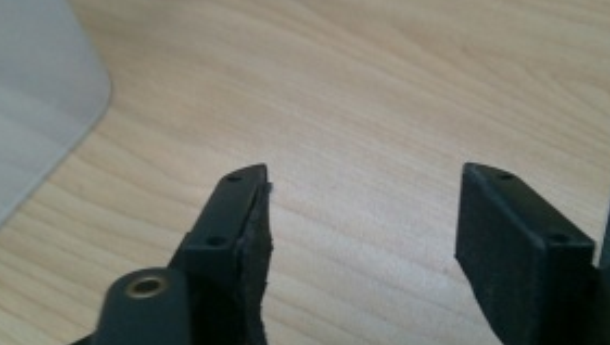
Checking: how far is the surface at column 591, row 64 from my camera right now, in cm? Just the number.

19.4

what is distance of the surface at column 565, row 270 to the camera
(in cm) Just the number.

6.7

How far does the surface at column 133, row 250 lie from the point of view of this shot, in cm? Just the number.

16.9

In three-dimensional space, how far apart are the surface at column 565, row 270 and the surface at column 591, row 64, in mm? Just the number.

164

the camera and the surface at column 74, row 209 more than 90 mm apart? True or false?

true

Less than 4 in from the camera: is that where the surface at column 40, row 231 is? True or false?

false

